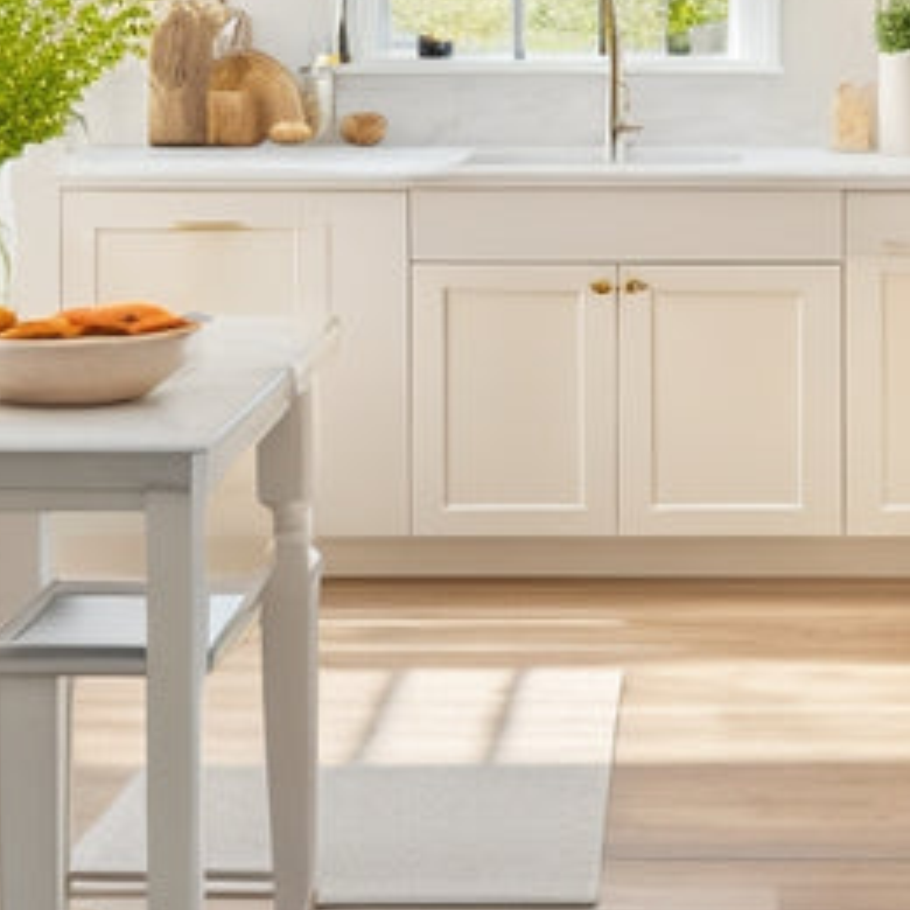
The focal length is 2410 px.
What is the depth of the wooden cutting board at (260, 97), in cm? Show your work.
Edge pixels: (206, 102), (307, 103)
True span ≈ 24.4 cm
Apparent span = sqrt((307 - 206)^2 + (103 - 102)^2) = 101 px
Depth = focal length * true span / apparent span = 2410 * 24.4 / 101 = 582.2 cm
